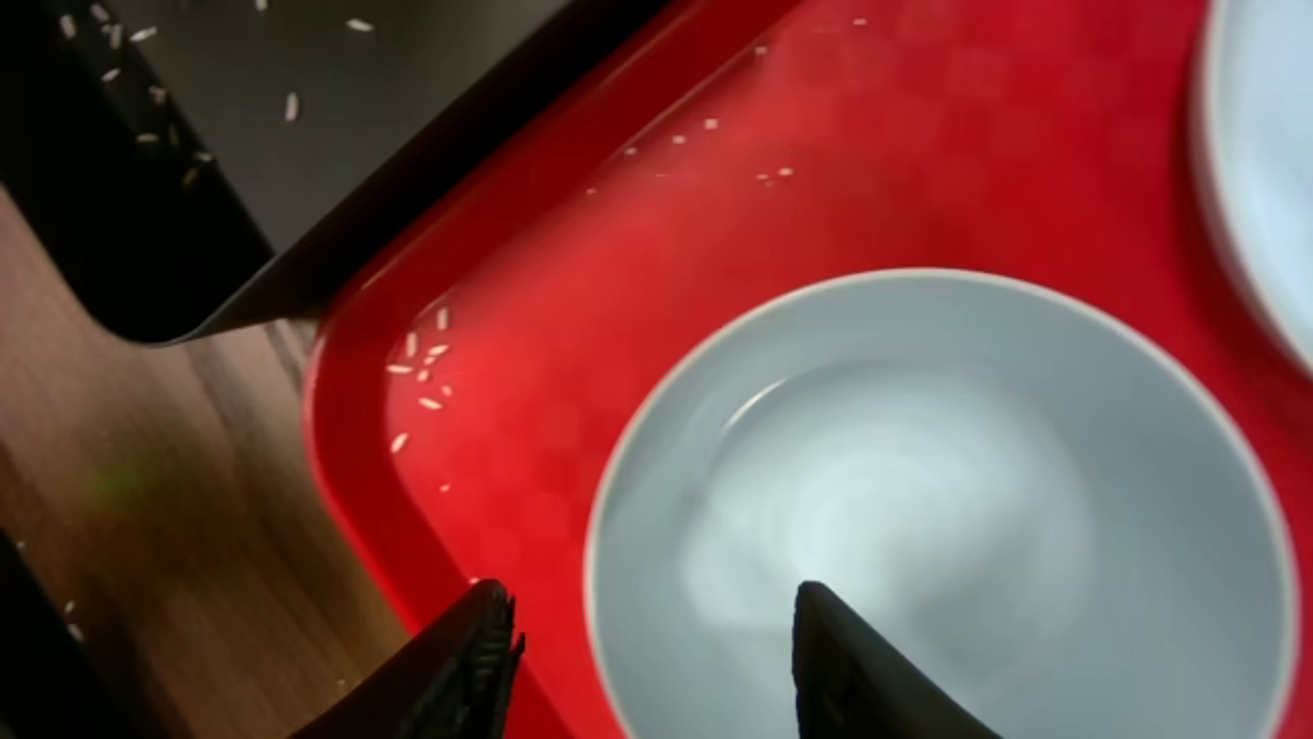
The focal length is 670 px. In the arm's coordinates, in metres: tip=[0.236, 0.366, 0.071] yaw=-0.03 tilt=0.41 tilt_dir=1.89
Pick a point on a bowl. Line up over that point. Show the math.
Bowl: pixel (928, 442)
Going straight down, the gripper lands at: (694, 495)
Gap right in the image: about 0.056 m
Gap up in the image: about 0.015 m
Image right, in the arm's axes = (cos(yaw), sin(yaw)) = (cos(-0.03), sin(-0.03)) = (1.000, -0.030)
Image up, in the arm's axes = (-sin(yaw), cos(yaw)) = (0.030, 1.000)
Move = gap right * image right + gap up * image up = 0.056 * (1.000, -0.030) + 0.015 * (0.030, 1.000) = (0.056, 0.013) m
Goal = tip + move = (0.236, 0.366) + (0.056, 0.013) = (0.292, 0.379) m
Length of the move = sqrt(0.056^2 + 0.013^2) = 0.057 m
Lined up already (within 0.02 m)? 0.057 >= 0.02, so no
